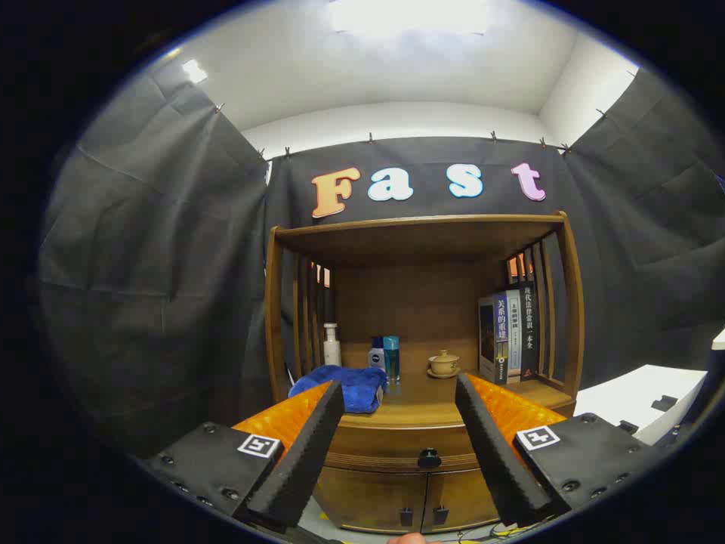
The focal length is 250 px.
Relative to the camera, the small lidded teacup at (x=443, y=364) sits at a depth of 614 mm.
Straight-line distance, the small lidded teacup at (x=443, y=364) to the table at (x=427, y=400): 180 mm.
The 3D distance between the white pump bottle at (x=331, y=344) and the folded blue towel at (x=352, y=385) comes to 213 mm.
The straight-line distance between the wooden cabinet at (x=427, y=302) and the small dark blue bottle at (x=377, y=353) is 243 mm.
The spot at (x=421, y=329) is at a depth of 744 mm.
